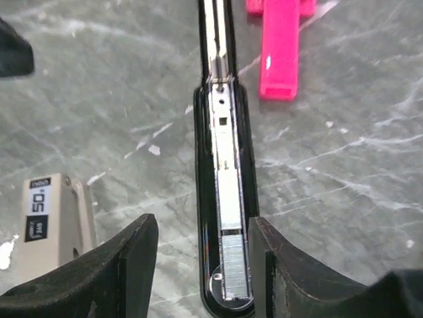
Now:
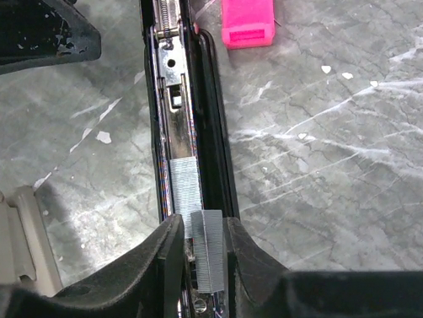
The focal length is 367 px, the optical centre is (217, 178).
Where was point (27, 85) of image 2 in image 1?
[97, 102]
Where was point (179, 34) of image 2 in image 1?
[229, 82]
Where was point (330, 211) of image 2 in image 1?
[325, 226]
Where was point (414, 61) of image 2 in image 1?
[390, 128]
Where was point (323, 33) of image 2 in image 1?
[329, 99]
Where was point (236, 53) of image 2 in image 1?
[265, 103]
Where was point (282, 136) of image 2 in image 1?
[294, 167]
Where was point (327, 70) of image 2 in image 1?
[330, 125]
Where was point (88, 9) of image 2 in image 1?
[156, 55]
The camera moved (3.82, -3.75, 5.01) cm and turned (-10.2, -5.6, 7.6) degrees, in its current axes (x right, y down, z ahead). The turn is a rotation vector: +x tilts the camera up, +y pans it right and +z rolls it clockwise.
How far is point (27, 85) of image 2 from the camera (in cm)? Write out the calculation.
Match in image 1: (97, 102)
Lens distortion: small
Corrected for the turn = (97, 102) rotated by (10.2, 5.6, -7.6) degrees = (117, 49)
Shift in x = 117 − 27 = 90 px
Pixels from centre = 117 − 217 = -100 px
Depth = (focal length × move right − pixels from centre × move ahead) ÷ shift = (367 × 3.82 − (-100) × 5.01) ÷ 90 = (1401.94 − (-501)) ÷ 90 = 1902.94 ÷ 90 = 21.1 cm
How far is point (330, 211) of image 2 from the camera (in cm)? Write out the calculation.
Match in image 1: (325, 226)
Lens distortion: small
Corrected for the turn = (325, 226) rotated by (10.2, 5.6, -7.6) degrees = (366, 143)
Shift in y = 143 − 211 = -68 px
Pixels from centre = 143 − 178 = -35 px
Depth = (focal length × move down − pixels from centre × move ahead) ÷ shift = (367 × (-3.75) − (-35) × 5.01) ÷ (-68) = (-1376.25 − (-175.35)) ÷ (-68) = -1200.9 ÷ (-68) = 17.7 cm
